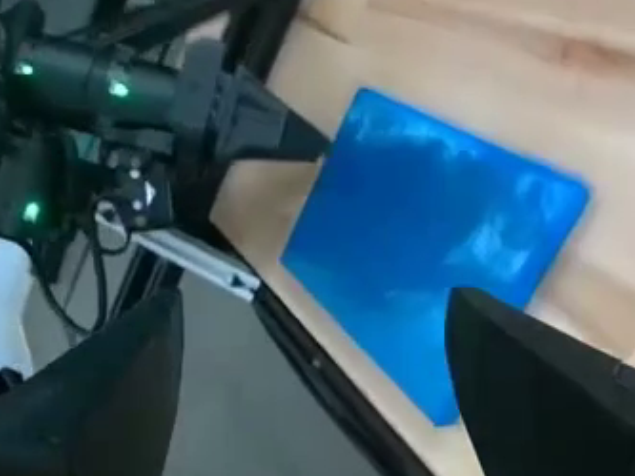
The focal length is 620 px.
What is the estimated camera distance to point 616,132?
296 millimetres

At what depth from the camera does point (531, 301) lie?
31.3 cm

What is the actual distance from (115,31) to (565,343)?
17.46 inches

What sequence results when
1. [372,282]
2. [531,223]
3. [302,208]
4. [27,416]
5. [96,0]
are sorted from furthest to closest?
1. [96,0]
2. [302,208]
3. [372,282]
4. [531,223]
5. [27,416]

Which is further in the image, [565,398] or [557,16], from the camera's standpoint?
[557,16]

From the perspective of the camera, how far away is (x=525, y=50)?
340 millimetres

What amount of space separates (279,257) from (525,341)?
0.389m

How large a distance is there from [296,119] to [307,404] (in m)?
0.188

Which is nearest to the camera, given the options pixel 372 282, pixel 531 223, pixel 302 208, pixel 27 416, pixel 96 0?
pixel 27 416

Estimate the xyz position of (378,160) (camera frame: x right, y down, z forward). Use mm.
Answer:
(38, -50, 403)

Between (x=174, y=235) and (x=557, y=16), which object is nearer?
(x=557, y=16)

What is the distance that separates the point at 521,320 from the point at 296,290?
0.358m

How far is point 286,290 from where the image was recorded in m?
0.457

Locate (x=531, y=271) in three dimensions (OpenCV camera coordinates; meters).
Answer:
(0.103, 0.016, 0.312)

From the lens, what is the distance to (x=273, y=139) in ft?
1.273

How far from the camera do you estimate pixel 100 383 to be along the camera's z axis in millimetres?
68

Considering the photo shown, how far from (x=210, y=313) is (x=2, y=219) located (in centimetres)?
22.1

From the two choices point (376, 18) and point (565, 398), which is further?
point (376, 18)

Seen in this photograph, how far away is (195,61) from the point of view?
1.061 feet

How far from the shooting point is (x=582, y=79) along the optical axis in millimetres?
313

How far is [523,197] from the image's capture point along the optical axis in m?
0.322

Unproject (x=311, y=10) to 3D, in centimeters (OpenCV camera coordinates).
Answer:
(-0.6, -18.6, 49.7)

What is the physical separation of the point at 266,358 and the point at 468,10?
0.901ft
